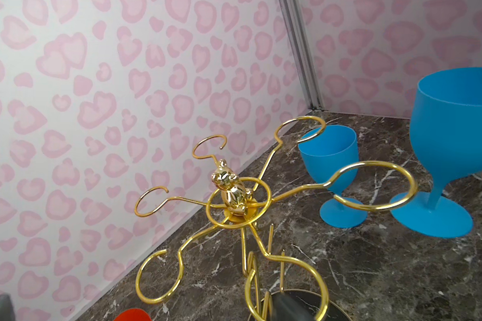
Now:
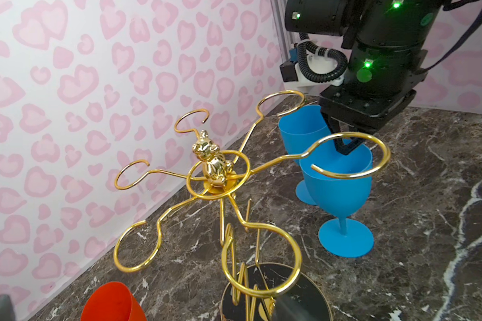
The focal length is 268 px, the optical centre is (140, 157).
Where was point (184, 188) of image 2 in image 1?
[203, 212]
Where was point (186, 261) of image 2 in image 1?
[207, 285]
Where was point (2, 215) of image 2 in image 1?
[25, 238]
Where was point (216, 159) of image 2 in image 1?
[235, 188]
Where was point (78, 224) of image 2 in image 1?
[97, 246]
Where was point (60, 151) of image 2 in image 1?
[79, 174]
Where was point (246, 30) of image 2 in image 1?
[261, 51]
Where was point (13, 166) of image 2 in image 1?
[35, 190]
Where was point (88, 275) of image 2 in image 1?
[107, 298]
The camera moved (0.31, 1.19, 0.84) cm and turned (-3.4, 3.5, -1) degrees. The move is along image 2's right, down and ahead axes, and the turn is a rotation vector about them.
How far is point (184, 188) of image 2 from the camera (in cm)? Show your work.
Match in image 1: (203, 212)
Lens distortion: small
With the camera's turn undone = (203, 212) rotated by (3.4, -3.5, 1) degrees = (185, 196)
Shift in y = 196 - 188 = 8 px, too small to triangulate
Estimated depth ≈ 75.2 cm
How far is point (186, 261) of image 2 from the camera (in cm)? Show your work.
Match in image 1: (207, 285)
Lens distortion: small, but non-square pixels can throw off triangulation
Estimated depth ≈ 56.9 cm
